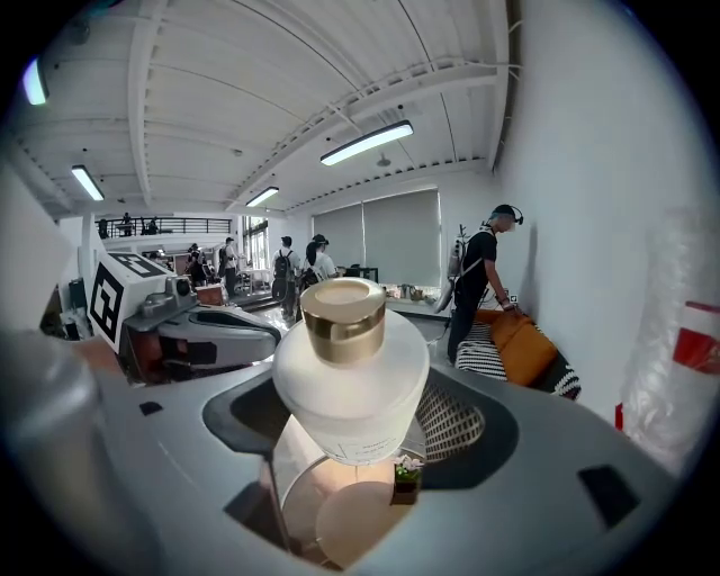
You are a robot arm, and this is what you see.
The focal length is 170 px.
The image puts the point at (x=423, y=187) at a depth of 3.0 m.
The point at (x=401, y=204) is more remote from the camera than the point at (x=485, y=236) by 2.0 m.
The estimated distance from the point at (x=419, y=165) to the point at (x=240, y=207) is 4.4 m.
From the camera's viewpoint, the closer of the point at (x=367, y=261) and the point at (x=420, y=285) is the point at (x=420, y=285).
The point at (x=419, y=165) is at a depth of 2.7 m.
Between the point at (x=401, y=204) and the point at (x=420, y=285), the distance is 1.7 m.
